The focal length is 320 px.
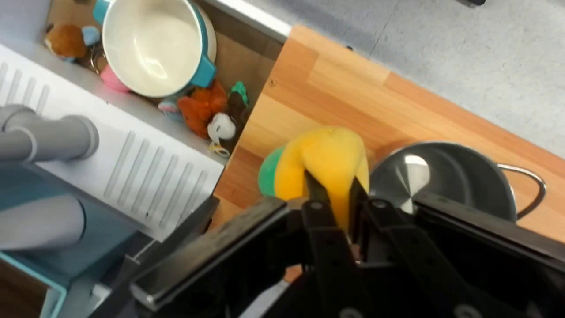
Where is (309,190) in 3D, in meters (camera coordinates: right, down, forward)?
(0.013, 0.015, 0.157)

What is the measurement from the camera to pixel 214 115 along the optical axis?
0.39 m

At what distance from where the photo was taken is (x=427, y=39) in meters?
0.85

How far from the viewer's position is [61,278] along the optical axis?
219mm

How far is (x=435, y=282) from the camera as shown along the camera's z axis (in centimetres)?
8.3

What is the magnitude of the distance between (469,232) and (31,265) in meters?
0.26

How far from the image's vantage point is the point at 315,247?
101mm

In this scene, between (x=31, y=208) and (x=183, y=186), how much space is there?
0.16 m

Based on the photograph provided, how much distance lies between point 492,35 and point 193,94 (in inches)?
31.92

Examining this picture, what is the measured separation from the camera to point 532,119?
853 millimetres

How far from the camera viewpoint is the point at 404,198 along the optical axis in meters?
0.32

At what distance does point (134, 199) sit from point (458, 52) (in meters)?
0.85

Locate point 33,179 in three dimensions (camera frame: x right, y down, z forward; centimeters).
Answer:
(-23.8, 2.0, 31.1)

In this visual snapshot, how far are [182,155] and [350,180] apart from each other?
250 mm

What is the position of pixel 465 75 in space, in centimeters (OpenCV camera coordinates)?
(48.3, -22.1, 85.4)

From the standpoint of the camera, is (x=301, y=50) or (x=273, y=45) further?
(x=273, y=45)

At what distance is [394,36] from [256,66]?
1.927ft

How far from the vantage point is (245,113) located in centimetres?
37.0

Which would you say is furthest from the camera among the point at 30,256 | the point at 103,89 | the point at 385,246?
the point at 103,89

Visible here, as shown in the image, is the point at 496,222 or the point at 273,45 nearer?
the point at 496,222

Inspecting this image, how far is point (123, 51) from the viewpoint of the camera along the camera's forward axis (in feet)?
1.33

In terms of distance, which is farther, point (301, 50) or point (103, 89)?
point (103, 89)

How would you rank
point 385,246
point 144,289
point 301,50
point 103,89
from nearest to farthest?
point 144,289
point 385,246
point 301,50
point 103,89
